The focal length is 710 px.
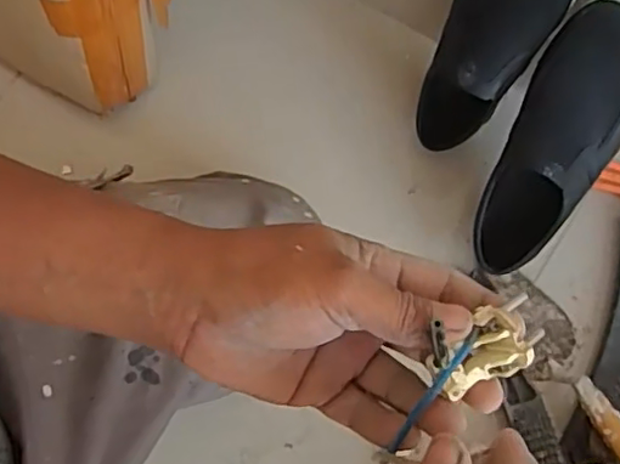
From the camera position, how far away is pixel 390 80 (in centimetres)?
80.7

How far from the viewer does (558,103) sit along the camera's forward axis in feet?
2.01

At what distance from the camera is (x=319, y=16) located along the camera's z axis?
0.83 metres

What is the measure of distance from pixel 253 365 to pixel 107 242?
0.08 meters

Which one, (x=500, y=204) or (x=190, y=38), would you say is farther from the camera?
(x=190, y=38)

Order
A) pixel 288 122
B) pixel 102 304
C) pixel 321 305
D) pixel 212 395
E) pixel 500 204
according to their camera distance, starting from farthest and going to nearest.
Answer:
pixel 288 122, pixel 500 204, pixel 212 395, pixel 102 304, pixel 321 305

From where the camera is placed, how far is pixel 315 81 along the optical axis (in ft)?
2.78

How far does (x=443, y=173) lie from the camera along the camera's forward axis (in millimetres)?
774

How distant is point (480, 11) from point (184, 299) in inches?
16.80

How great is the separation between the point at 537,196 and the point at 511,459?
0.43m

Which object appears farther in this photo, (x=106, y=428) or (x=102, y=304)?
(x=106, y=428)

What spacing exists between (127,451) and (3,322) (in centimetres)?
12.7

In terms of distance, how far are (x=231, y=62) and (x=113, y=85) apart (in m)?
0.18

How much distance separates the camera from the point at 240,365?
30.3 cm

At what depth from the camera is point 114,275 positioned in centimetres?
29.8

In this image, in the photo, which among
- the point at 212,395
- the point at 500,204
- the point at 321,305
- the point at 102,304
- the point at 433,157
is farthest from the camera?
the point at 433,157

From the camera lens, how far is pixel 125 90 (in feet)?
2.50

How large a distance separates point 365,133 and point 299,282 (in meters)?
0.57

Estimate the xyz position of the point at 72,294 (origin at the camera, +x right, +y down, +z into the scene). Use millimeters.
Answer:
(-101, 27, 305)

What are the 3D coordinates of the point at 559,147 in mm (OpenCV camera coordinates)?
(219, -74, 622)

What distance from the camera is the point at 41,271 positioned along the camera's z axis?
0.30 m

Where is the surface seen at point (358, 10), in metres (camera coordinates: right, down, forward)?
(0.055, -0.251, 0.816)

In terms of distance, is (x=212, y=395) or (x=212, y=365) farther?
(x=212, y=395)
